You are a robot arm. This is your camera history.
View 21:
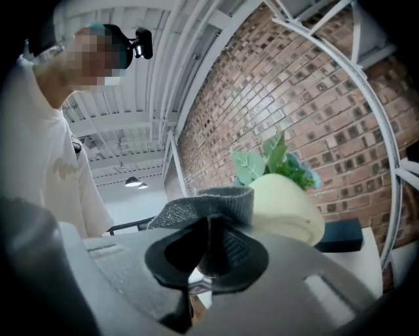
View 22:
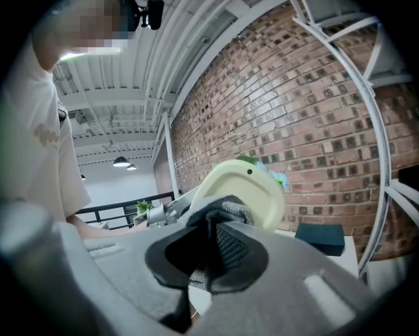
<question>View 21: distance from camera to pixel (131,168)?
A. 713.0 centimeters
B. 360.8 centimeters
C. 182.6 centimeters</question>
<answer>B.</answer>
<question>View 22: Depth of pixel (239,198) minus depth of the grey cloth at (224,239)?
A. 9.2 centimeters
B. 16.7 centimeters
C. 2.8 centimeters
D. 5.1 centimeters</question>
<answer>C.</answer>
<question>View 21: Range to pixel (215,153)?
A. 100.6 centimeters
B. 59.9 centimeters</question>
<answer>A.</answer>
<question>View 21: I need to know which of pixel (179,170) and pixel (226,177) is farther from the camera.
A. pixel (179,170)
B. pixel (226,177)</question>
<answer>A.</answer>
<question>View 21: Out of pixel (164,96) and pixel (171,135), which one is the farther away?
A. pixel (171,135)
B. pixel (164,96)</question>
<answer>A.</answer>
